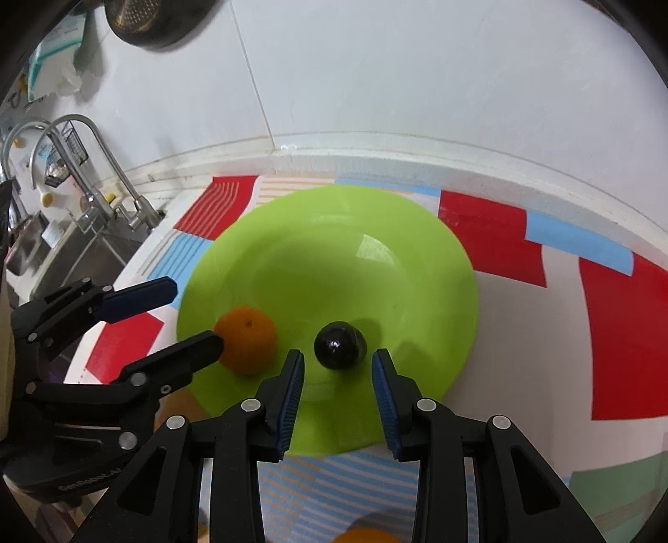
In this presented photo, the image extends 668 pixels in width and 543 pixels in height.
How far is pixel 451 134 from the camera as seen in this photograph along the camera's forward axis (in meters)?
0.182

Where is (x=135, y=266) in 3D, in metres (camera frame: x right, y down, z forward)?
(-0.268, -0.027, 0.261)

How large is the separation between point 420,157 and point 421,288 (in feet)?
0.420

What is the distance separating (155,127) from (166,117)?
0.047 metres

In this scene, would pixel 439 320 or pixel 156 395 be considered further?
pixel 439 320

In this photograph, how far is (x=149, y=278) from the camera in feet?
0.734

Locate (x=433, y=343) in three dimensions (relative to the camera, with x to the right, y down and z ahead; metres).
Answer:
(0.055, 0.033, 0.139)

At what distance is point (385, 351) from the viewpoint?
0.365 feet

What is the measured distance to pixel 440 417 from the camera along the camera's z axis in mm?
67

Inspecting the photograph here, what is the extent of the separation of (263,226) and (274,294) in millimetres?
72

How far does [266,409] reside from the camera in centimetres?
7.7

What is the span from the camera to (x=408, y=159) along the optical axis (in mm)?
208

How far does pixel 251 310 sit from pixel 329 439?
8.7 cm

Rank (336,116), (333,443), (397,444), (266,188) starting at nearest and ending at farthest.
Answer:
(397,444) → (333,443) → (336,116) → (266,188)

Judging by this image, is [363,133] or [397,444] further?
[363,133]

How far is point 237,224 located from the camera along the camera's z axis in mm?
224

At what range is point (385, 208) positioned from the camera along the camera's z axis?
20.7cm
